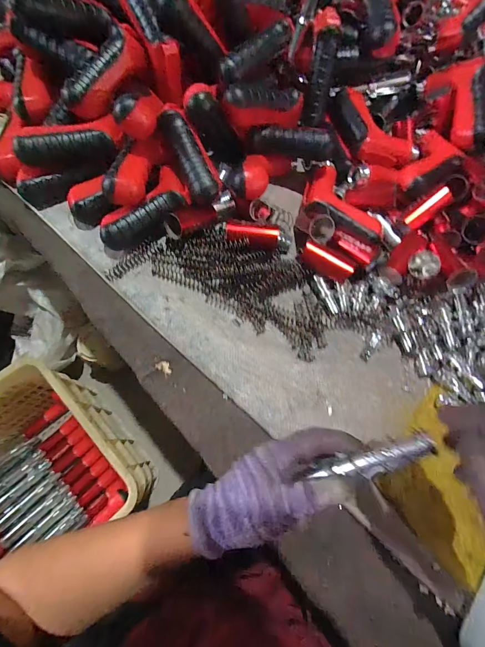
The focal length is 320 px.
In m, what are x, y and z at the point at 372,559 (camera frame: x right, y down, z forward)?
(0.126, 0.229, 0.307)

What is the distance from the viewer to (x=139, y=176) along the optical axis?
0.353 metres

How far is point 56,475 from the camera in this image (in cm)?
75.2

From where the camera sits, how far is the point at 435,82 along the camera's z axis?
1.480 ft

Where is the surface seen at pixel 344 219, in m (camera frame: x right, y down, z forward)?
(0.130, -0.133, 0.403)

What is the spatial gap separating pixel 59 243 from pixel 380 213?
41.4 cm

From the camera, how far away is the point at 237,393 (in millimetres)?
342

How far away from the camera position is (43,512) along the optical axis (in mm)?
715

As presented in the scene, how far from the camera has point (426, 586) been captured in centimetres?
30.2

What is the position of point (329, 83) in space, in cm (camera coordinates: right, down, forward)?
(11.9, -32.6, 42.9)

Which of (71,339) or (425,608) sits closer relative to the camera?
(425,608)

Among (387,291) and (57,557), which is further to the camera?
(387,291)

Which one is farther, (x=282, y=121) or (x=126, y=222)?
(x=282, y=121)

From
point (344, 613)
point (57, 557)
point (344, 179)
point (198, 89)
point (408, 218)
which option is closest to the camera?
point (57, 557)

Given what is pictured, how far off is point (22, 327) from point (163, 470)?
1.674 ft

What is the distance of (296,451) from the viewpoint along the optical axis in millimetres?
248

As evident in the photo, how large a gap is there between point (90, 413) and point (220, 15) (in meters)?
0.710

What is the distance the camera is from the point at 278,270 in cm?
40.0

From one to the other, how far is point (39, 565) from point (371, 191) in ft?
1.741

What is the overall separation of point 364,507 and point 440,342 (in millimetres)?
206

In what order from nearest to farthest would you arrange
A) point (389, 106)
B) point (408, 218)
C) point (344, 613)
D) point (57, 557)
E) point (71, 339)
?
point (57, 557)
point (344, 613)
point (408, 218)
point (389, 106)
point (71, 339)

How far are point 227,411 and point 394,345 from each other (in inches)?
8.59

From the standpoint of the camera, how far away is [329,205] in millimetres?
409
